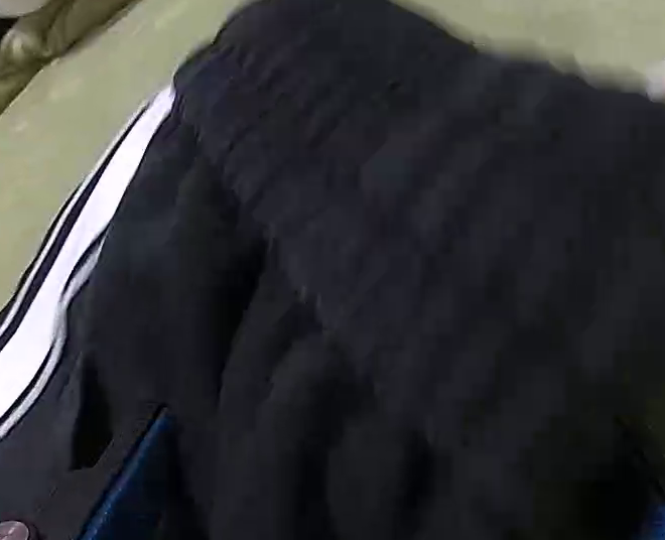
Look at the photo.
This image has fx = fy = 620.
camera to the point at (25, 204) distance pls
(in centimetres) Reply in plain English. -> Seen from the camera, the point at (25, 204) lies at a depth of 38.9 centimetres.
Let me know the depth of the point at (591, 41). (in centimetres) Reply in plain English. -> The point at (591, 41) lies at roughly 15.8 centimetres from the camera.
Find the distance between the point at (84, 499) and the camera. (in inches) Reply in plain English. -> In this image, the depth of the point at (84, 499) is roughly 3.2 inches.
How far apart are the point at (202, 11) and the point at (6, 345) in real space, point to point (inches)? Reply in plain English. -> Between the point at (202, 11) and the point at (6, 345), the distance is 10.4 inches.
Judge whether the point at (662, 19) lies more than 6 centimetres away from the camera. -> yes
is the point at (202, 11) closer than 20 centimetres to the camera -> no
